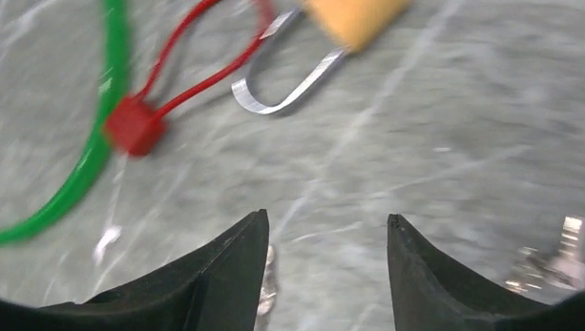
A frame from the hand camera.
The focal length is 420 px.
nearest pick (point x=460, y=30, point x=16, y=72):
point x=460, y=30
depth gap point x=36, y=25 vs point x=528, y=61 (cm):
11.8
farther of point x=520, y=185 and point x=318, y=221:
point x=318, y=221
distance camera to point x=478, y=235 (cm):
22.9
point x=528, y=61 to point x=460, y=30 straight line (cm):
4.2
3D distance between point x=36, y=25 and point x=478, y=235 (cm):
35.2
